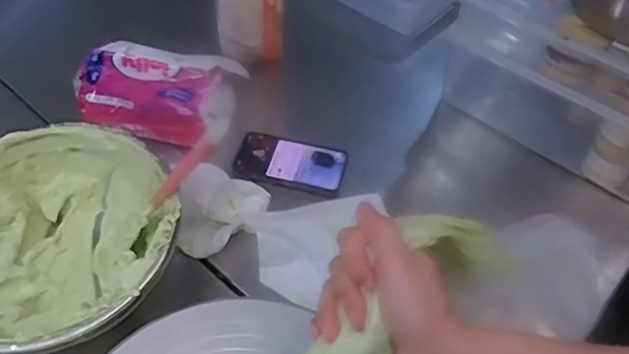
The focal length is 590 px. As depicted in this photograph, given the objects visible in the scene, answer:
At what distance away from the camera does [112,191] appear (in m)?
0.742

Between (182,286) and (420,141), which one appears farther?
(420,141)

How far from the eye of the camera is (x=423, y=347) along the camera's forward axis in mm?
334

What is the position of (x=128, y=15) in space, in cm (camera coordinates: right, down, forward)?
(-43.3, -37.4, 137.0)

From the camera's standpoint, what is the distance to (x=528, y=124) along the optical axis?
2.671ft

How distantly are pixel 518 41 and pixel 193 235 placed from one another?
455mm

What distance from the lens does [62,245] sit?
0.703m

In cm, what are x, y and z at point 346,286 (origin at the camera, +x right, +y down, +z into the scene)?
(2.0, 6.7, 36.0)

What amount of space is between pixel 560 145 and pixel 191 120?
1.624 ft

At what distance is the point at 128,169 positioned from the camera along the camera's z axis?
717 mm

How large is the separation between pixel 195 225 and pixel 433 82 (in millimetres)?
421

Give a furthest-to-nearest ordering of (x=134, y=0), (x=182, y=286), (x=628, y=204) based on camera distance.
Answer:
(x=134, y=0), (x=628, y=204), (x=182, y=286)

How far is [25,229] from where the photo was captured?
70.2 cm

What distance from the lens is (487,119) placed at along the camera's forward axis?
832 mm

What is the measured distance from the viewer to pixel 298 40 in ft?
3.051

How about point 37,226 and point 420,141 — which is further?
point 420,141

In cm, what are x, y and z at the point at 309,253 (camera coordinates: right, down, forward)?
(-0.6, 9.0, 69.6)

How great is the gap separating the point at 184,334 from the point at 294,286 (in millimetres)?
191

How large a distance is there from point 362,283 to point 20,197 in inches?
20.25

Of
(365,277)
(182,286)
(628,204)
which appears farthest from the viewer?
(628,204)

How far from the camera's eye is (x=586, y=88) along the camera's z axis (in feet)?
2.287

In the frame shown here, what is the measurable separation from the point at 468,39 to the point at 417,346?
527mm

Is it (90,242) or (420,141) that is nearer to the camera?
(90,242)
